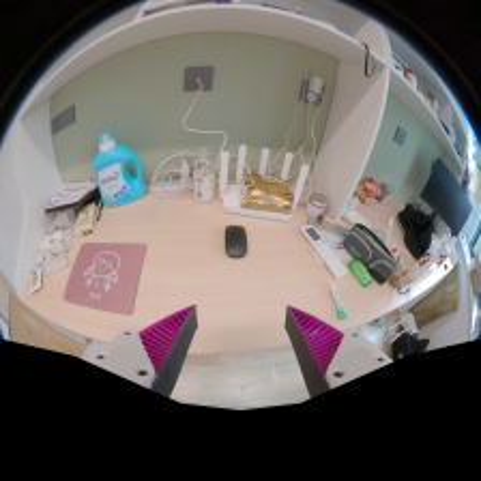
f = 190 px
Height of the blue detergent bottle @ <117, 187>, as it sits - 24.8 cm
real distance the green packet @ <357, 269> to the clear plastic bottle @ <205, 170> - 54.0 cm
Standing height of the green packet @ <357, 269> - 2.3 cm
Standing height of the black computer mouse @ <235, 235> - 2.5 cm
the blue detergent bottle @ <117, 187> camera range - 52.2 cm
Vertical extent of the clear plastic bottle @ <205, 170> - 17.8 cm
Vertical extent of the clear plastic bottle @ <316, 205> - 7.2 cm
